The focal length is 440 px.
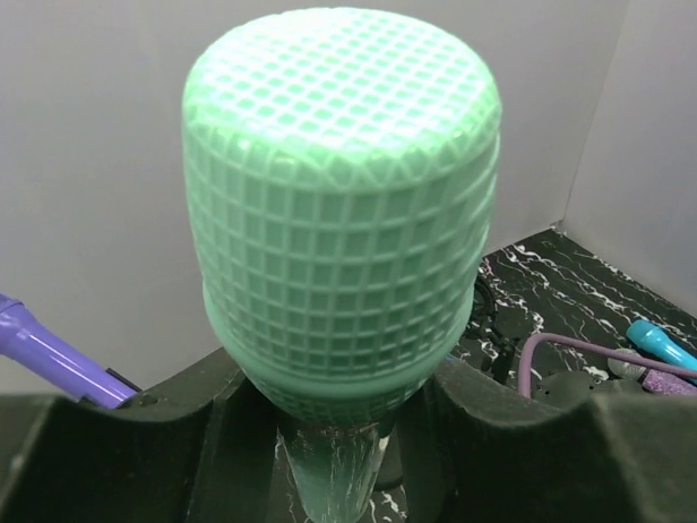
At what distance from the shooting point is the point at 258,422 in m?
0.097

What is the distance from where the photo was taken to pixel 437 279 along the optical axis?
0.197ft

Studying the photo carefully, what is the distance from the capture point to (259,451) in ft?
0.319

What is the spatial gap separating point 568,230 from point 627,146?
0.259m

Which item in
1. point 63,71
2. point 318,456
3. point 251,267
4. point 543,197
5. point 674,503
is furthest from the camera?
point 543,197

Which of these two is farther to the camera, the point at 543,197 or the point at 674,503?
the point at 543,197

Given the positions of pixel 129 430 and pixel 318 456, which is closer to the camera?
pixel 129 430

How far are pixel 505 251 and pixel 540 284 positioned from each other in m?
0.124

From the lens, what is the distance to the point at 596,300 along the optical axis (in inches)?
35.67

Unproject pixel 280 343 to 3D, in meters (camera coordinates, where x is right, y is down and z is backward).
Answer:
(-0.010, 0.012, -0.064)

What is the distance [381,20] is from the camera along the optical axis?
0.064 metres

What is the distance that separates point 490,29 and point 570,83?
9.88 inches

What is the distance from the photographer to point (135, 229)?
0.625m

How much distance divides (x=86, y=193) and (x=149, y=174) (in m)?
0.082

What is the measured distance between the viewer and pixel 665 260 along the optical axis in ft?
2.947

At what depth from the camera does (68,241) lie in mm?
590

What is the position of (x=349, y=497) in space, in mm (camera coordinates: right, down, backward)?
(0, 76, -140)
